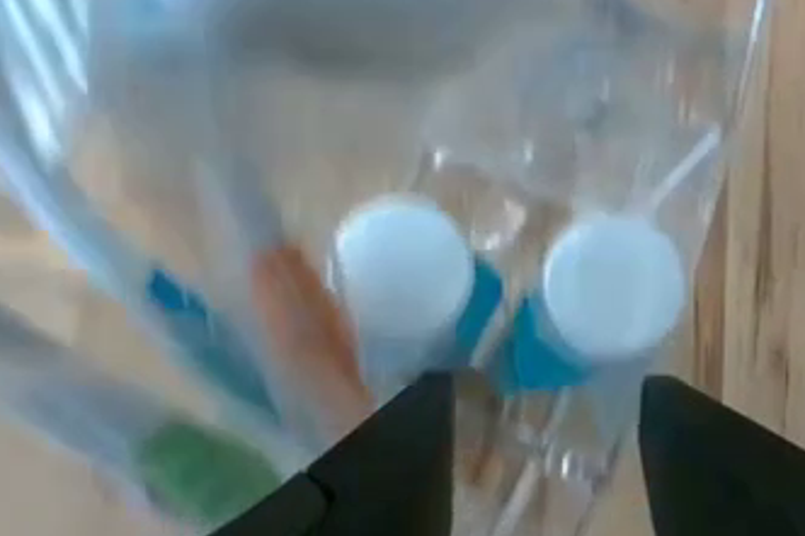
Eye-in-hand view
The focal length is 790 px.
- What does the white cap at (612,277) measure across? Round it. Spell it out.
- two centimetres
- Work out how far the white cap at (612,277) is from the camera's viewpoint. Round it. Spell it out.
- twelve centimetres
